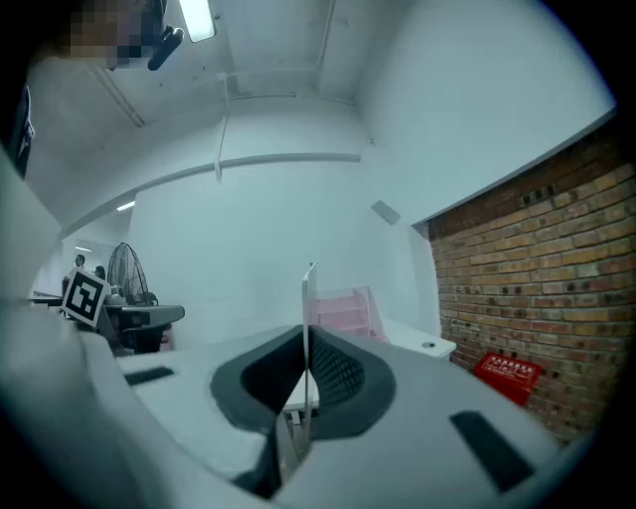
Of the surface at x=441, y=161 and the surface at x=247, y=225, which one is farther from the camera?
Options: the surface at x=247, y=225 | the surface at x=441, y=161
the surface at x=247, y=225
Let me know the depth of the surface at x=307, y=217.
Options: 0.514 m | 1.065 m | 2.206 m | 0.248 m
1.065 m
Report the depth value at the surface at x=426, y=292.
Options: 0.214 m | 0.907 m | 1.865 m | 0.441 m
0.907 m
